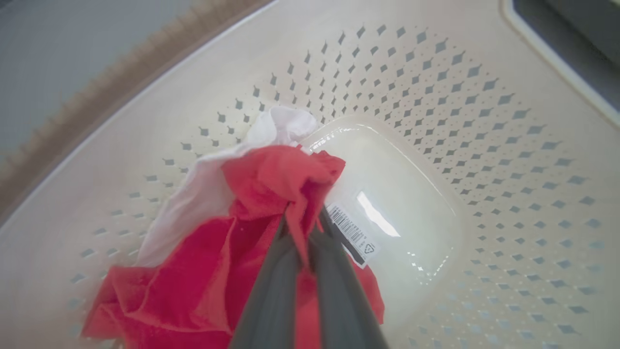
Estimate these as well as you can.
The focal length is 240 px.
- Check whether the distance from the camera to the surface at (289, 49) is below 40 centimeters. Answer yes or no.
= yes
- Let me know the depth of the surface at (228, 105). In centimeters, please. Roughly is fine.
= 16
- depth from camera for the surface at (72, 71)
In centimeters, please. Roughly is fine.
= 28
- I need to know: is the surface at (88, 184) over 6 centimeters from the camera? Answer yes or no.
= yes
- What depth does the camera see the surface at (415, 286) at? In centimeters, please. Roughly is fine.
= 22
